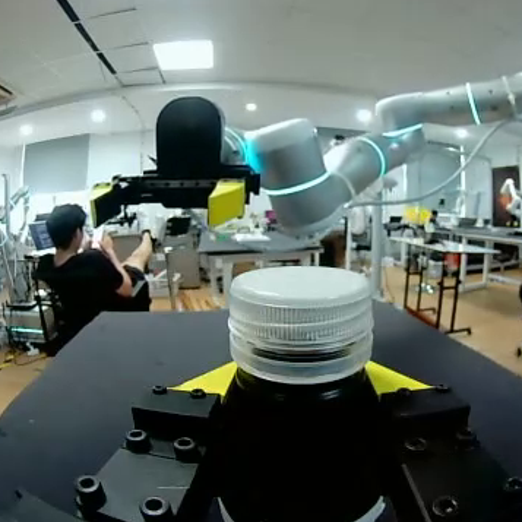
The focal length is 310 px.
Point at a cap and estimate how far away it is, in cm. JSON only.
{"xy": [299, 322], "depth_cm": 7.9}
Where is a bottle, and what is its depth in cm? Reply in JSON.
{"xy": [301, 468], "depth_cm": 7.3}
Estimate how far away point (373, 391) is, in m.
0.09
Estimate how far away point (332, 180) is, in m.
0.48
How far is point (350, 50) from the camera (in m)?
2.22
